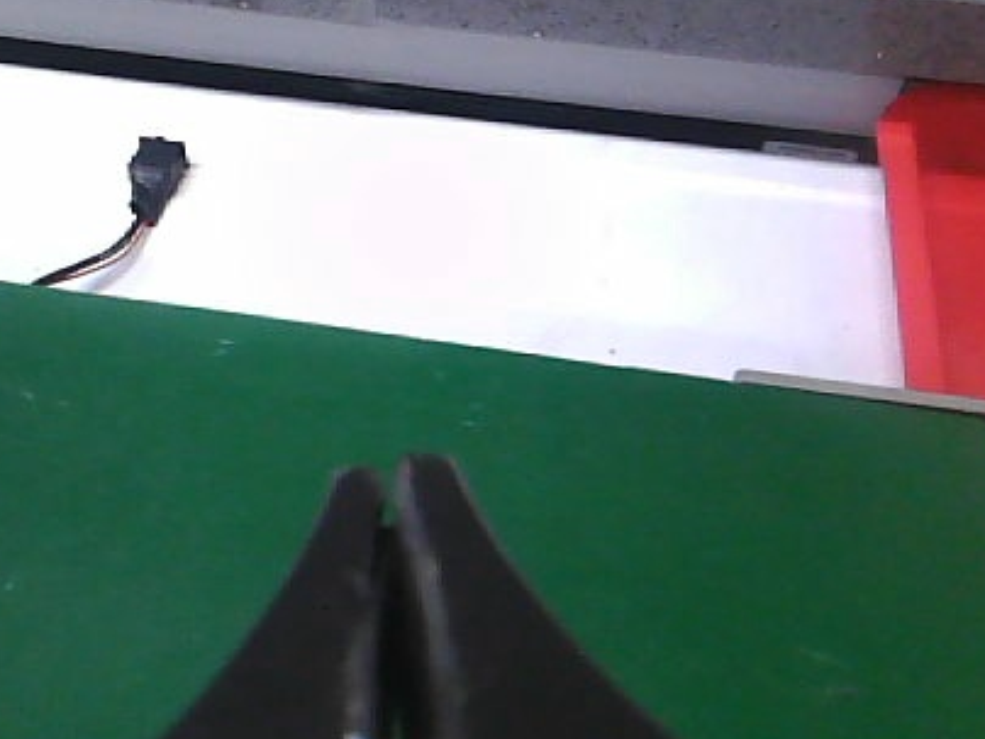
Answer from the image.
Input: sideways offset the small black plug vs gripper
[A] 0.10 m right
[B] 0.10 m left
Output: [B] 0.10 m left
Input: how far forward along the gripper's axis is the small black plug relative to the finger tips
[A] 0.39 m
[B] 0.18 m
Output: [A] 0.39 m
